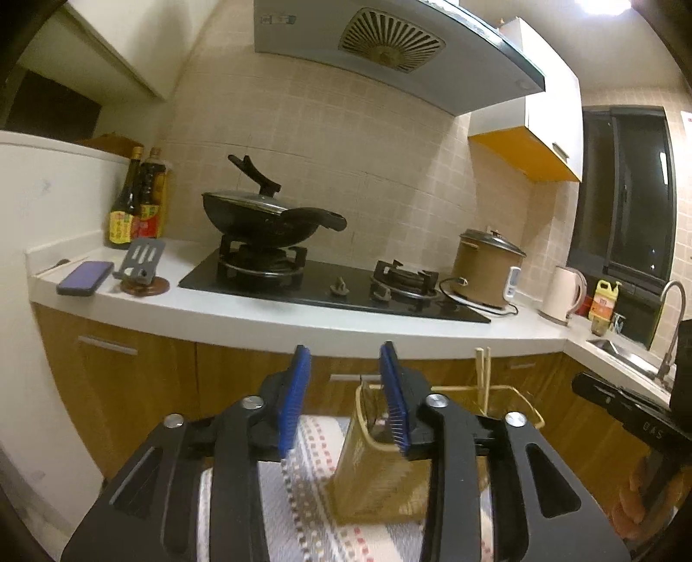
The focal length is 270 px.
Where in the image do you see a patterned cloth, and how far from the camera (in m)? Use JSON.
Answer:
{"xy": [311, 475], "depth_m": 0.247}

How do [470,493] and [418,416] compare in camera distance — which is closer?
[470,493]

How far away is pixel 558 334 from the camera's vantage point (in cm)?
68.6

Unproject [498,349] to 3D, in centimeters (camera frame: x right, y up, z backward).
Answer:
(35.8, -14.9, -53.8)

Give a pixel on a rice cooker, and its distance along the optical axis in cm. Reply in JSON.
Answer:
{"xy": [485, 268], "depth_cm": 81.3}

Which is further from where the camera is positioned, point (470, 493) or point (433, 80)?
point (433, 80)

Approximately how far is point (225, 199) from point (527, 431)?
0.574 m

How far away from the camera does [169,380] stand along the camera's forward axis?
361 mm

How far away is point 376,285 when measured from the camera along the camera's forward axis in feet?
2.290

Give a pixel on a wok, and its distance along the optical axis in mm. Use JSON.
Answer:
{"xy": [276, 216], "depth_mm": 497}

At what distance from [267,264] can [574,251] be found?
5.311ft

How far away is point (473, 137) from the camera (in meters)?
0.964

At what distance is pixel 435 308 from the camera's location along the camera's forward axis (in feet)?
2.050

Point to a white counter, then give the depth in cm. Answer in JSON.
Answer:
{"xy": [242, 315], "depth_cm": 36.8}

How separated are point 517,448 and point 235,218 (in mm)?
570

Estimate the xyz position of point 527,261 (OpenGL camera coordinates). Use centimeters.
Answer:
(98.3, 13.4, -119.3)

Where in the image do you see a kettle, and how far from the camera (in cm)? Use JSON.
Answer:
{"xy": [562, 293], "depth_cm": 85.1}

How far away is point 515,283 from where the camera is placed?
31.94 inches

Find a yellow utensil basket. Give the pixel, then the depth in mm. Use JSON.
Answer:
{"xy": [372, 467], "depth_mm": 161}

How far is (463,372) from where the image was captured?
543 mm

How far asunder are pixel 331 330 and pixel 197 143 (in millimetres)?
815

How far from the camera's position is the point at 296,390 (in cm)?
8.9

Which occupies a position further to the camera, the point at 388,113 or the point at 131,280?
the point at 388,113
